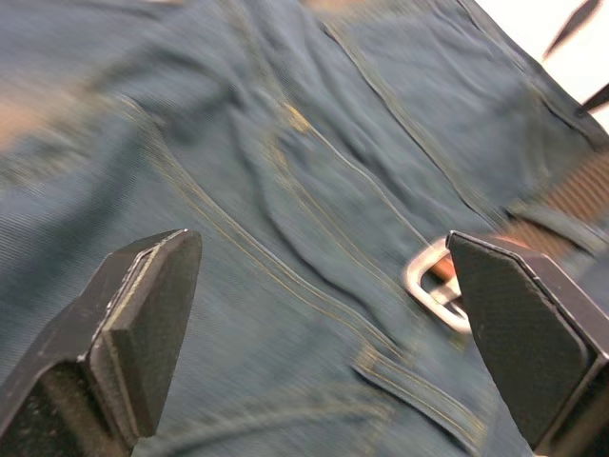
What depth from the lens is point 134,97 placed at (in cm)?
22.7

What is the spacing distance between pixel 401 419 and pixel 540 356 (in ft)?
0.388

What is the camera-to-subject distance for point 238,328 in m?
0.178

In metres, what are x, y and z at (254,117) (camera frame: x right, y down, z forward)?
(-0.031, -0.067, 0.230)

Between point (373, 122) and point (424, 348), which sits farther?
point (373, 122)

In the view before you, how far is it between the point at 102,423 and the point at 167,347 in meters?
0.018

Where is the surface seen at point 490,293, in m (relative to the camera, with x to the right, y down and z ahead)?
(0.041, 0.015, 0.082)

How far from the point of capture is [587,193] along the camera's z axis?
24.2 cm

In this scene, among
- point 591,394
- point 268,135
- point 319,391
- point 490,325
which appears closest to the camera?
point 591,394

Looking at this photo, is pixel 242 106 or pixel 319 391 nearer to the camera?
pixel 319 391

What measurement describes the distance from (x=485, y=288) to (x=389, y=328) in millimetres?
109

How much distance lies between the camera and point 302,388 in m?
0.169

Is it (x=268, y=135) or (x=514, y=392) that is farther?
(x=268, y=135)

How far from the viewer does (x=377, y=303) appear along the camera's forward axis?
0.193m

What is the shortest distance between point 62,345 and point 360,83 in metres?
0.247

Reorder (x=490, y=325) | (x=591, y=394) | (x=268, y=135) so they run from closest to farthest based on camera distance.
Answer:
1. (x=591, y=394)
2. (x=490, y=325)
3. (x=268, y=135)

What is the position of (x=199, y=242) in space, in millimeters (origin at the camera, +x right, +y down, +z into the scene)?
(-29, 4, 103)

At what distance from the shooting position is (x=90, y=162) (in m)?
0.194

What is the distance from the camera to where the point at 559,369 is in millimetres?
63

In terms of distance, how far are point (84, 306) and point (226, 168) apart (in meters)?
0.157

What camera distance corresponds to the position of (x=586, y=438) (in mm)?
60

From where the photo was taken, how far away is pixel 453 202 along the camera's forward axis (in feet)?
0.745

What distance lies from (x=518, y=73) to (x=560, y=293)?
29.0cm
